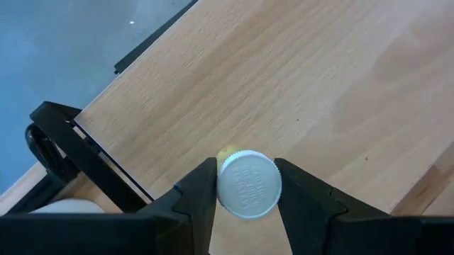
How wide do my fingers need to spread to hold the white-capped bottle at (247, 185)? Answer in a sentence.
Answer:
The physical width of the white-capped bottle at (247, 185) comes out to 2.5 cm.
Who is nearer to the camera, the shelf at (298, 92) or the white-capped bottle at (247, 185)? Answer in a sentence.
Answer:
Between the shelf at (298, 92) and the white-capped bottle at (247, 185), the lens is nearest to the white-capped bottle.
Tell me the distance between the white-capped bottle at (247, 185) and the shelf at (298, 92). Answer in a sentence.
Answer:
A straight line from the white-capped bottle at (247, 185) to the shelf at (298, 92) would be 9.2 cm long.
